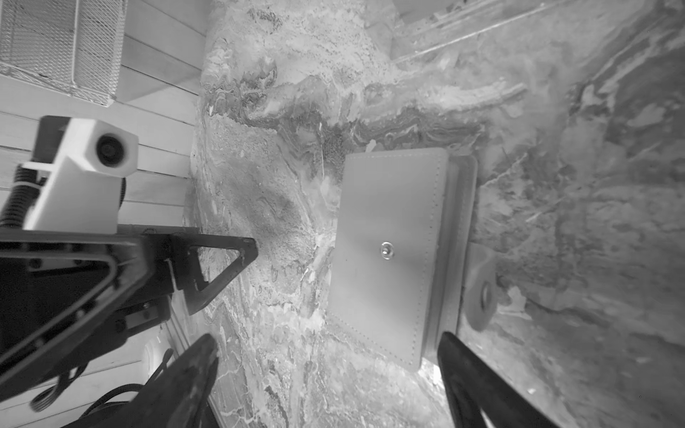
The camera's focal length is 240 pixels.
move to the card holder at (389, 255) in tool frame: Right by 3.6 centimeters / up by 0.7 centimeters / forward by 4.5 centimeters
